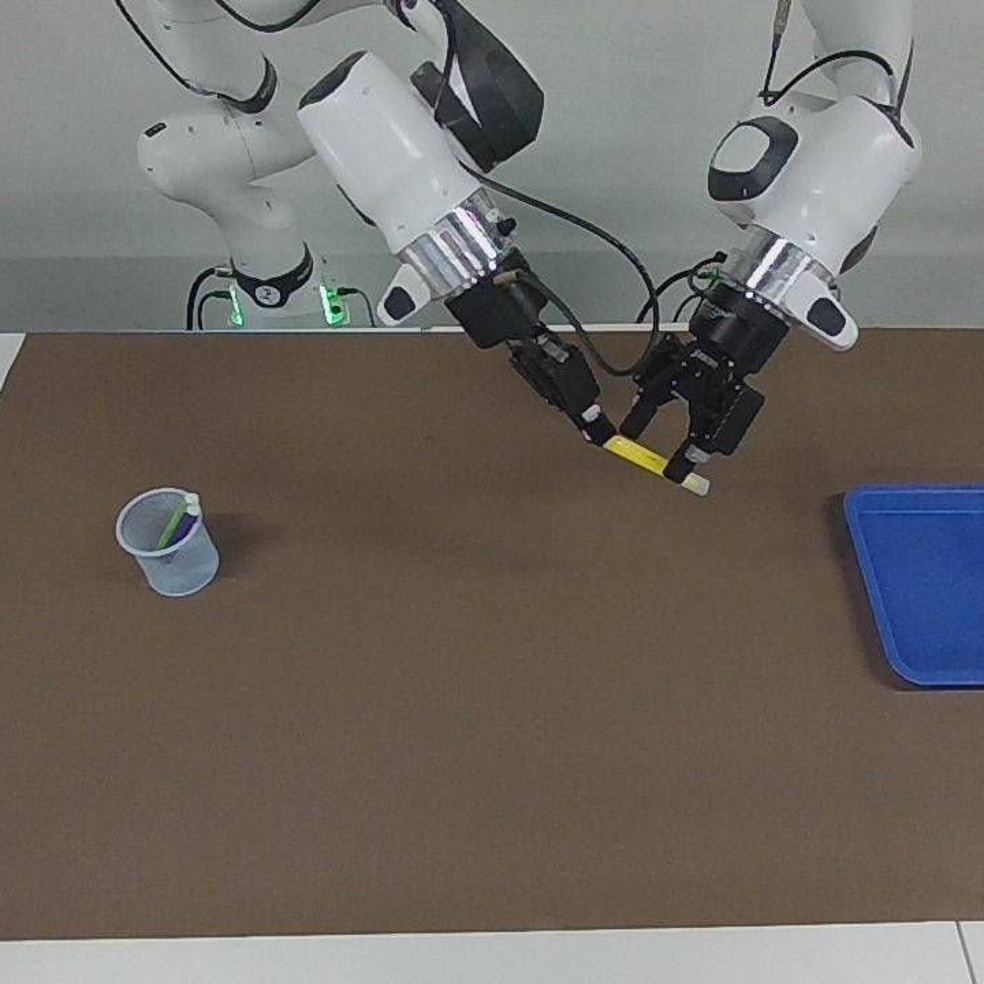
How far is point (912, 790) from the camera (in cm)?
85.9
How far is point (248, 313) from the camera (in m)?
1.347
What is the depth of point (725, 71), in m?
1.592
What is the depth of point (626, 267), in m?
1.957
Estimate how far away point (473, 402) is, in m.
1.163
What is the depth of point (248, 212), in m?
1.168
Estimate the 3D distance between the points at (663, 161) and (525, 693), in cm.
126.1
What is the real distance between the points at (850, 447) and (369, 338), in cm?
69.3
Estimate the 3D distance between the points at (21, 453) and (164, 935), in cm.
65.1
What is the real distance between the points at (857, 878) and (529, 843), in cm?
31.8
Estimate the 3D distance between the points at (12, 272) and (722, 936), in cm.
196.3
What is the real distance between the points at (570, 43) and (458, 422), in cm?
84.5
